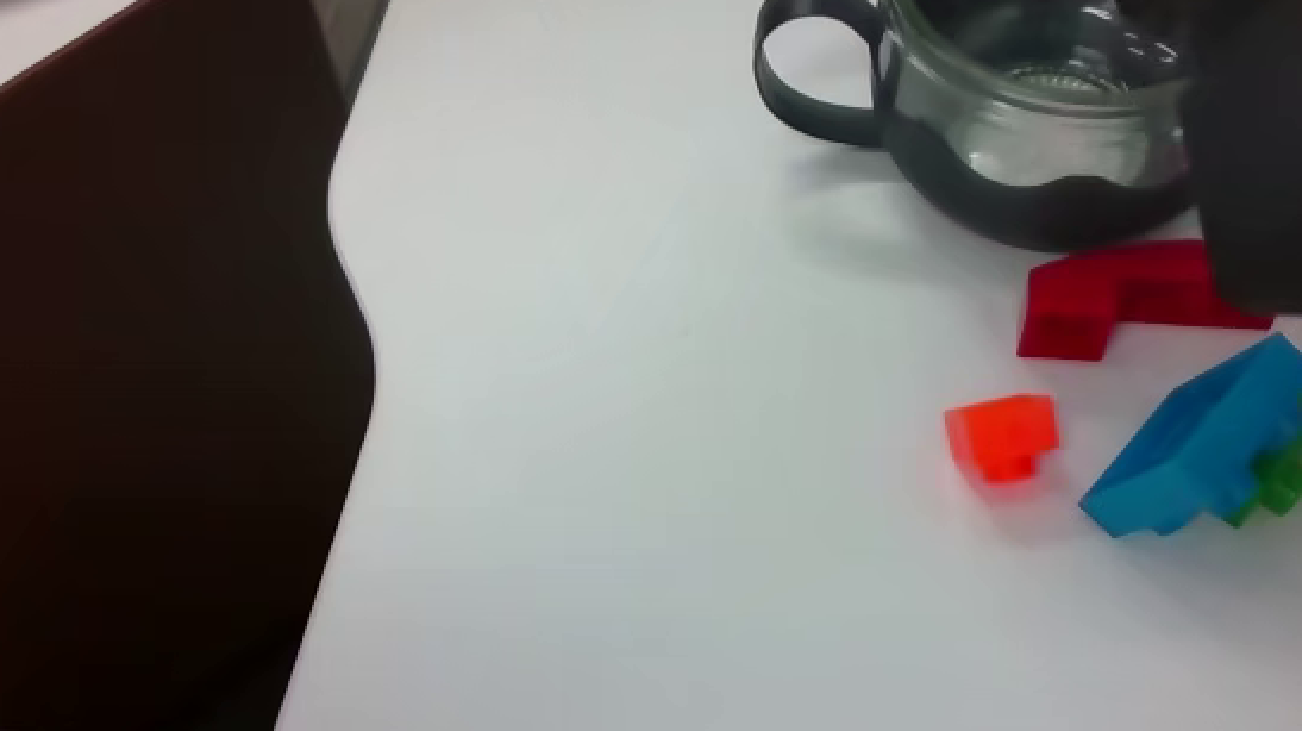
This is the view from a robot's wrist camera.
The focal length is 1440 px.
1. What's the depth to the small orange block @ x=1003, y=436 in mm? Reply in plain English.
Estimated at 251 mm.
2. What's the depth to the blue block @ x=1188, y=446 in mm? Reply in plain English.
Estimated at 232 mm.
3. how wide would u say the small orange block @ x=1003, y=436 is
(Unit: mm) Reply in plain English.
Something like 19 mm.
